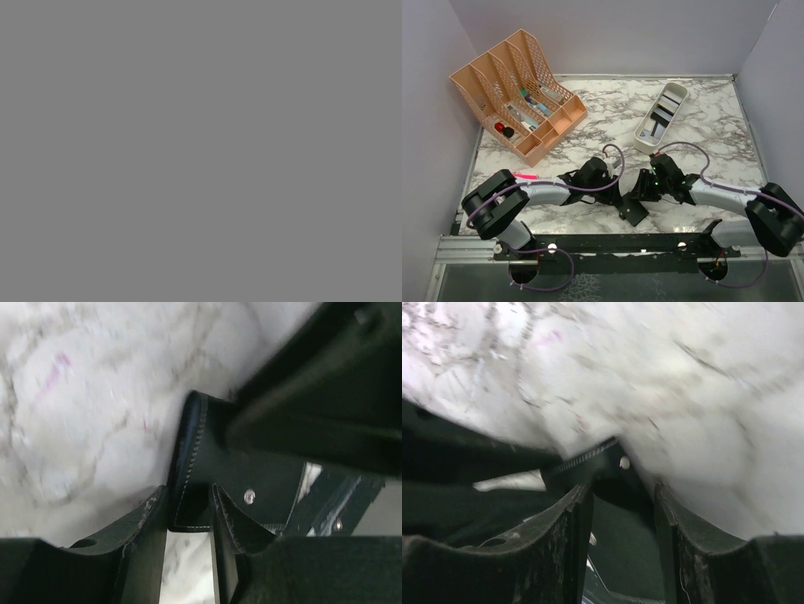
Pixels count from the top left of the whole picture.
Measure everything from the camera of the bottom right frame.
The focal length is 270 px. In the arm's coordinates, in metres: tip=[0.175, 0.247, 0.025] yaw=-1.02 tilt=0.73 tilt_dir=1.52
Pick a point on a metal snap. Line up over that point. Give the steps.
Metal snap: pixel (625, 463)
Spot straight below the gripper: (625, 487)
Gap right in the picture: about -0.003 m
Gap up in the picture: about 0.012 m
Picture right, in the arm's axes = (cos(yaw), sin(yaw)) = (cos(-1.02), sin(-1.02)) = (0.523, -0.852)
Picture up, in the arm's axes = (-sin(yaw), cos(yaw)) = (0.852, 0.523)
Move = gap right * picture right + gap up * picture up = -0.003 * (0.523, -0.852) + 0.012 * (0.852, 0.523) = (0.009, 0.009) m
Goal = tip + move = (0.175, 0.247) + (0.009, 0.009) = (0.184, 0.256) m
Length of the move = sqrt(0.009^2 + 0.009^2) = 0.013 m
Already lined up (within 0.02 m)? 0.013 < 0.02, so yes
